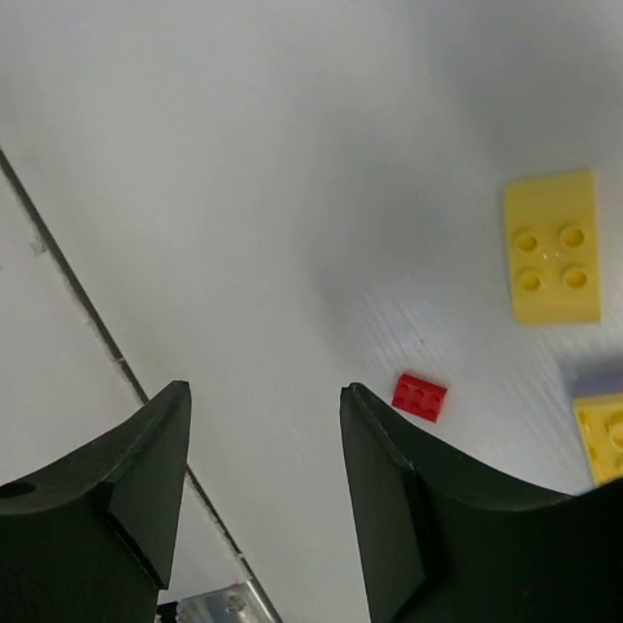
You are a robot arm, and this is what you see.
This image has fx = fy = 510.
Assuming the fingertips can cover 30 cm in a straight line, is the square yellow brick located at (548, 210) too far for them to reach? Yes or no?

no

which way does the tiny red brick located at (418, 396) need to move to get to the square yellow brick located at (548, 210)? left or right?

right

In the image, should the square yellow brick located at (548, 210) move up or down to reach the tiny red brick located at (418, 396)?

down

